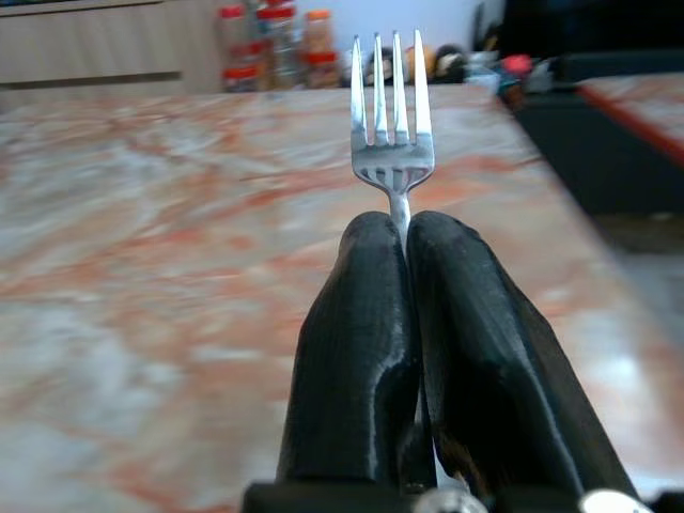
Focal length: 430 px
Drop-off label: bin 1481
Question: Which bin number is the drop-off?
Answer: The drop-off is bin 1481.

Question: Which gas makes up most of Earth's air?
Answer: Nitrogen

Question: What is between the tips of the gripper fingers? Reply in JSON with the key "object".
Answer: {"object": "fork"}

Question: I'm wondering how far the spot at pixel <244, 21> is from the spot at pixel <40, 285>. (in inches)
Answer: approximately 47.3 in

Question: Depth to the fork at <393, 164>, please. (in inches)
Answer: approximately 4.7 in

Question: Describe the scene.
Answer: A gripper with two dark fingers holds a metal fork upright over a glossy, marble-patterned surface in orange, white and grey. Blurry containers with red and orange lids stand at the back, near a pale wooden cabinet. A dark area and another patterned surface are visible on the right.

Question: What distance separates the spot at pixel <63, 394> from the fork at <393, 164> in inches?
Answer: approximately 8.2 in

